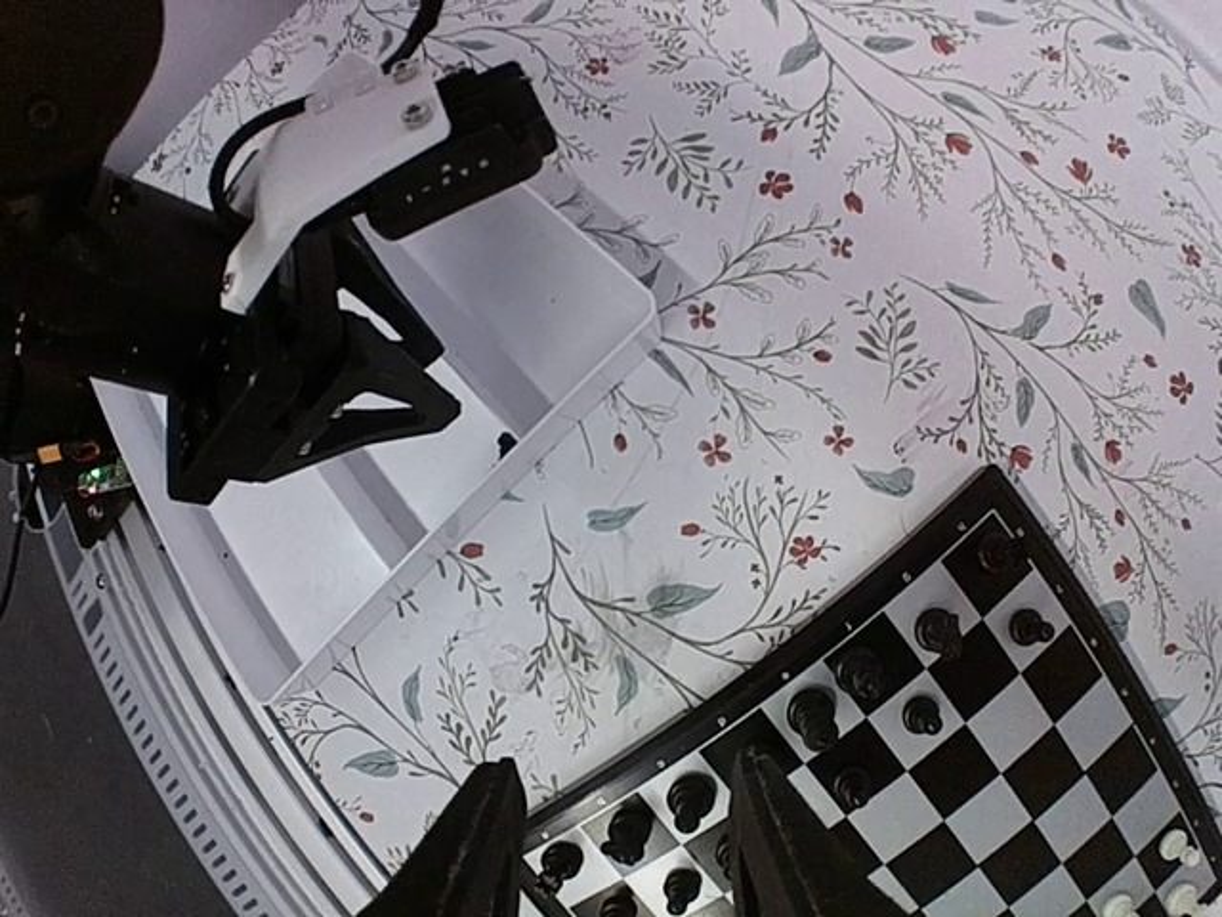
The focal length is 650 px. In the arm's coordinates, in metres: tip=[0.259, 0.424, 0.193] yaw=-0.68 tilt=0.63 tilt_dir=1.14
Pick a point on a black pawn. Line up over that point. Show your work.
Black pawn: at (812, 711)
Spot straight below the gripper: (697, 646)
Error right in the picture ≈ 0.048 m
Error up in the picture ≈ -0.026 m
Picture right, in the arm's axes = (cos(yaw), sin(yaw)) = (cos(-0.68), sin(-0.68)) = (0.778, -0.629)
Picture up, in the arm's axes = (-sin(yaw), cos(yaw)) = (0.629, 0.778)
Move = error right × picture right + error up × picture up = 0.048 × (0.778, -0.629) + (-0.026) × (0.629, 0.778) = (0.021, -0.050) m
New position = tip + move = (0.259, 0.424) + (0.021, -0.050) = (0.280, 0.374) m
Length of the move = √(0.021² + (-0.050)²) = 0.054 m
Lined up before the move (within 0.02 m)? 0.054 ≥ 0.02, so no
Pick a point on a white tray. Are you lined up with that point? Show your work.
White tray: at (298, 562)
Spot straight below the gripper: (697, 646)
Error right in the picture ≈ -0.201 m
Error up in the picture ≈ 0.037 m
Picture right, in the arm's axes = (cos(yaw), sin(yaw)) = (cos(-0.68), sin(-0.68)) = (0.778, -0.629)
Picture up, in the arm's axes = (-sin(yaw), cos(yaw)) = (0.629, 0.778)
Move = error right × picture right + error up × picture up = -0.201 × (0.778, -0.629) + 0.037 × (0.629, 0.778) = (-0.133, 0.155) m
New position = tip + move = (0.259, 0.424) + (-0.133, 0.155) = (0.126, 0.579) m
Length of the move = √((-0.133)² + 0.155²) = 0.204 m
Lined up (within 0.02 m)? 0.204 ≥ 0.02, so no
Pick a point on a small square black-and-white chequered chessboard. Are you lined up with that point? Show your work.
Small square black-and-white chequered chessboard: at (1033, 810)
Spot straight below the gripper: (697, 646)
Error right in the picture ≈ 0.152 m
Error up in the picture ≈ -0.086 m
Picture right, in the arm's axes = (cos(yaw), sin(yaw)) = (cos(-0.68), sin(-0.68)) = (0.778, -0.629)
Picture up, in the arm's axes = (-sin(yaw), cos(yaw)) = (0.629, 0.778)
Move = error right × picture right + error up × picture up = 0.152 × (0.778, -0.629) + (-0.086) × (0.629, 0.778) = (0.064, -0.163) m
New position = tip + move = (0.259, 0.424) + (0.064, -0.163) = (0.323, 0.261) m
Length of the move = √(0.064² + (-0.163)²) = 0.175 m
Lined up (within 0.02 m)? 0.175 ≥ 0.02, so no
